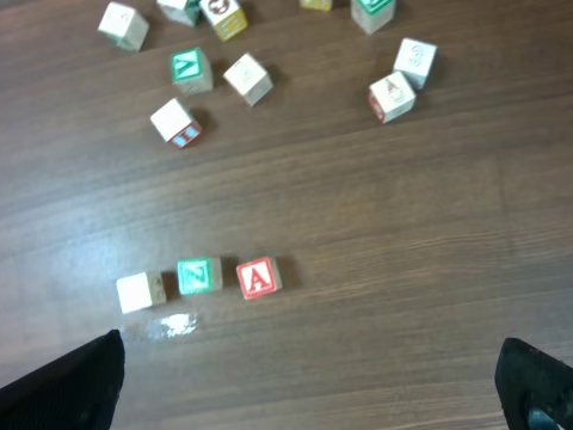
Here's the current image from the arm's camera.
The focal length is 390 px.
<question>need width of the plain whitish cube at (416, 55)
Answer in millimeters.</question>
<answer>32 millimetres</answer>
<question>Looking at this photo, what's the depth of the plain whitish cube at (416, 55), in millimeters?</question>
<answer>343 millimetres</answer>
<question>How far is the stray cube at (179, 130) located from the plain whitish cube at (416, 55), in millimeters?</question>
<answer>225 millimetres</answer>
